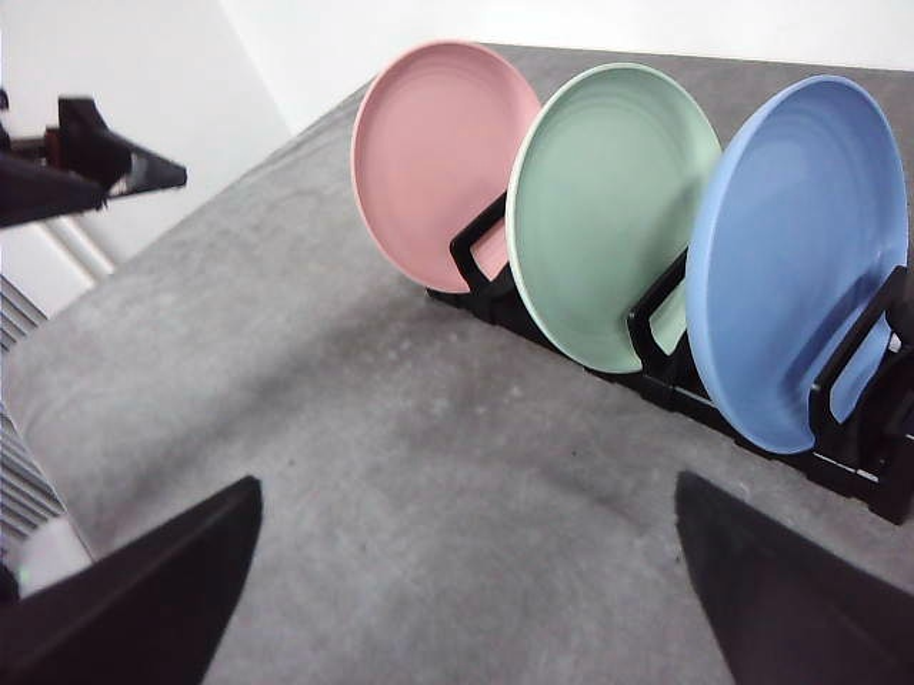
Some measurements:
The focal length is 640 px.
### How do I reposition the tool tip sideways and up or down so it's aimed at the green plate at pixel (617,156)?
Correction is 101 mm right and 30 mm up.

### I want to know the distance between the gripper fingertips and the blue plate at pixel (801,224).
Estimated at 328 mm.

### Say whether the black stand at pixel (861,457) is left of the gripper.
no

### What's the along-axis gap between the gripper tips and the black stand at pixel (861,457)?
205 mm or so.

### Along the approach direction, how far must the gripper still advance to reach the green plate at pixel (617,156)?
The green plate at pixel (617,156) is 350 mm ahead.

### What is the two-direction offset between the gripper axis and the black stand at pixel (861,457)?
In gripper coordinates, pointing the fingers straight at the black stand at pixel (861,457) calls for a shift of 216 mm right and 117 mm down.

